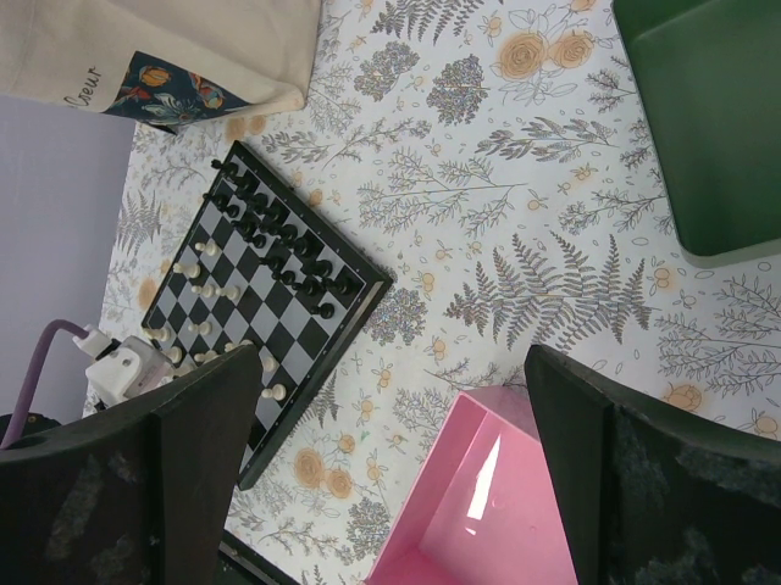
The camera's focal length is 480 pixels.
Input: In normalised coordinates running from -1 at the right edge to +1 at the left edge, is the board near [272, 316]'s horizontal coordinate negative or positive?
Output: positive
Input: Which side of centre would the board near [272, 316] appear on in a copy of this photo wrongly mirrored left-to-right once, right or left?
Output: right
